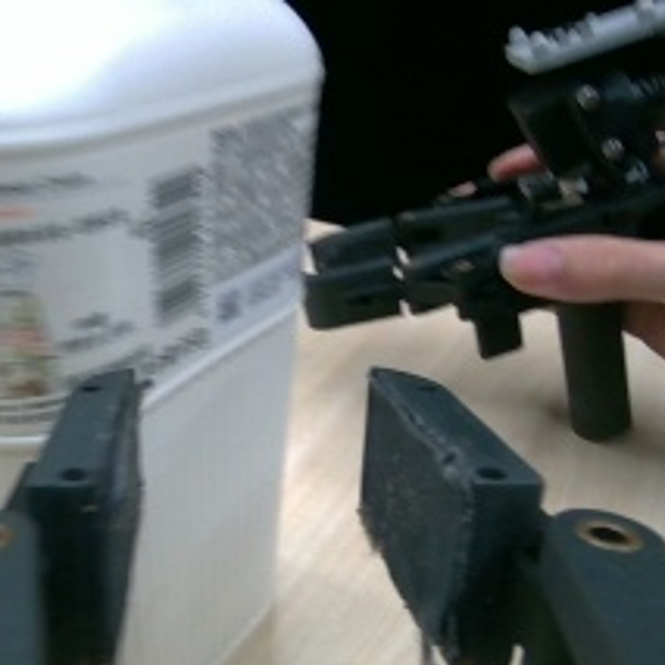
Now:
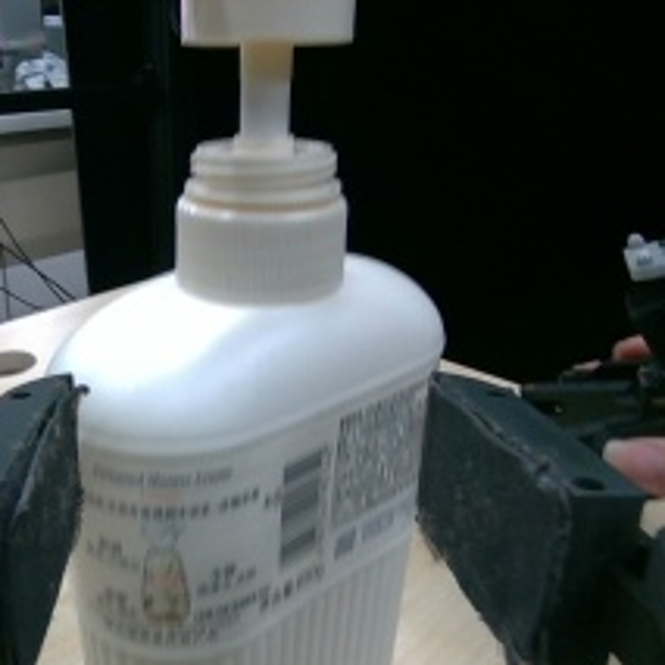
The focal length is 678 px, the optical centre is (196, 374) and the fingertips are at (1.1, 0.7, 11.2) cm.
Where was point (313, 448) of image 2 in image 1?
[184, 165]
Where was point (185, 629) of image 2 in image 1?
[50, 399]
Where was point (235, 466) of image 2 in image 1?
[88, 172]
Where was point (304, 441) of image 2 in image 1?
[172, 153]
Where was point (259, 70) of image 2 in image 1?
out of view
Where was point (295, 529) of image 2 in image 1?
[172, 274]
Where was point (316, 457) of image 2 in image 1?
[189, 179]
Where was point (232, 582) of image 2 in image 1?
[103, 337]
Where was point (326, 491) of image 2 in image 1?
[203, 231]
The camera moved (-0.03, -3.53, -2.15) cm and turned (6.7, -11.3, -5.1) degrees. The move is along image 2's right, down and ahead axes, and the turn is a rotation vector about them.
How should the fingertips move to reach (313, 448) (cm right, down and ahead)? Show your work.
Match in image 1: (184, 165)
Lens distortion: small
With the camera's turn undone = (184, 165) rotated by (-6.7, 11.3, 5.1) degrees = (333, 252)
Disparity in y = 252 − 448 = -196 px
Pixels from centre = 252 − 374 = -122 px
Depth = (focal length × move down − pixels from centre × move ahead) ÷ disparity = (678 × (-3.53) − (-122) × (-2.15)) ÷ (-196) = (-2393.34 − 262.3) ÷ (-196) = -2655.64 ÷ (-196) = 13.5 cm
Right of the camera = (x − centre x) × depth ÷ focal length = (313 − 196) × 13.5 ÷ 678 = 2.3 cm
Down from the camera = (y − centre y) × depth ÷ focal length = (448 − 374) × 13.5 ÷ 678 = 1.5 cm
Offset = (right, down, depth) − fingertips = (2.3, 1.5, 13.5) − (1.1, 0.7, 11.2) = (1.2, 0.8, 2.3) cm
Between the fingers? no
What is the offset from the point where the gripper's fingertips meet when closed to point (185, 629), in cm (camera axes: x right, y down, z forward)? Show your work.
Match in image 1: (50, 399)
Lens distortion: small
With the camera's turn undone = (50, 399) rotated by (-6.7, 11.3, 5.1) degrees = (180, 471)
Disparity in y = 471 − 629 = -158 px
Pixels from centre = 471 − 374 = 97 px
Depth = (focal length × move down − pixels from centre × move ahead) ÷ disparity = (678 × (-3.53) − 97 × (-2.15)) ÷ (-158) = (-2393.34 − (-208.55)) ÷ (-158) = -2184.79 ÷ (-158) = 13.8 cm
Right of the camera = (x − centre x) × depth ÷ focal length = (185 − 196) × 13.8 ÷ 678 = -0.2 cm
Down from the camera = (y − centre y) × depth ÷ focal length = (629 − 374) × 13.8 ÷ 678 = 5.2 cm
Offset = (right, down, depth) − fingertips = (-0.2, 5.2, 13.8) − (1.1, 0.7, 11.2) = (-1.3, 4.5, 2.6) cm
Between the fingers? no
